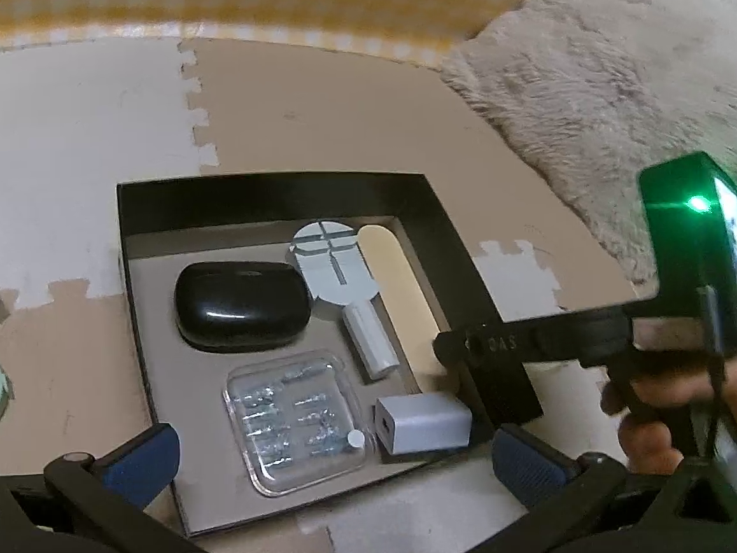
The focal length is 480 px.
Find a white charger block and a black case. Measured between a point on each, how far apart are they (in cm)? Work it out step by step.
White charger block: pixel (422, 420), depth ≈ 25.3 cm
Black case: pixel (240, 305), depth ≈ 26.3 cm
Difference in the image plane ≈ 11.9 cm
Depth difference = 26.3 - 25.3 = 1.0 cm
Straight-line distance = sqrt(difference in the image plane^2 + depth difference^2) = sqrt(11.9^2 + 1.0^2) = 11.9 cm
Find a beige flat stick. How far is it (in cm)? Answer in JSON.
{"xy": [396, 291], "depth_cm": 32.2}
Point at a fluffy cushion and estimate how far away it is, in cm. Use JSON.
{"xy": [622, 107], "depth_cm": 40.0}
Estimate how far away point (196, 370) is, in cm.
26.3
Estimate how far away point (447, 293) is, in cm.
31.1
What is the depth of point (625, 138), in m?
0.411
